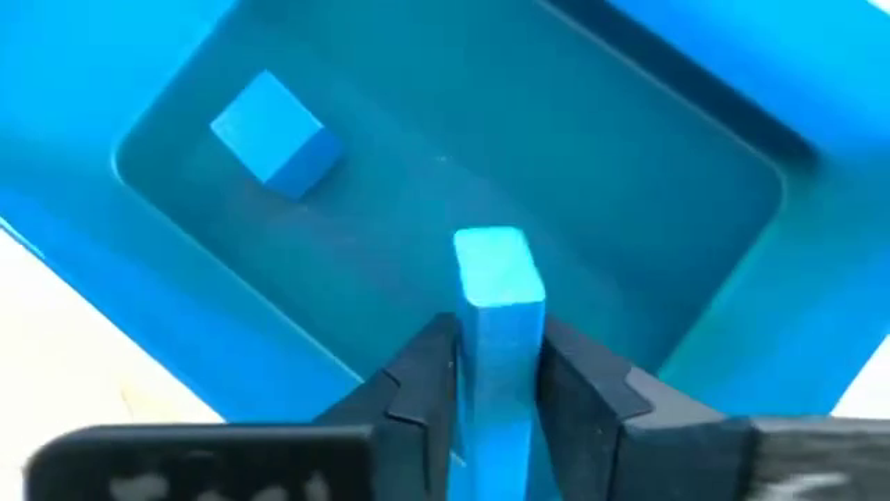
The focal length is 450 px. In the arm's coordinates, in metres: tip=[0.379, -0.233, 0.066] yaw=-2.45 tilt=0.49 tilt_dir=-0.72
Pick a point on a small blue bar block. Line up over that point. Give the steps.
Small blue bar block: at (497, 299)
Spot straight below the gripper: (495, 329)
Offset right in the picture ≈ 0.000 m
Offset up in the picture ≈ 0.006 m
Picture right, in the arm's axes = (cos(yaw), sin(yaw)) = (cos(-2.45), sin(-2.45)) = (-0.770, -0.638)
Picture up, in the arm's axes = (-sin(yaw), cos(yaw)) = (0.638, -0.770)
Move = offset right · picture right + offset up · picture up = 0.000 · (-0.770, -0.638) + 0.006 · (0.638, -0.770) = (0.004, -0.005) m
Goal = tip + move = (0.379, -0.233) + (0.004, -0.005) = (0.383, -0.238) m
Distance to move = √(0.004² + (-0.005)²) = 0.006 m
Lined up to begin with (within 0.02 m)? 0.006 < 0.02, so yes
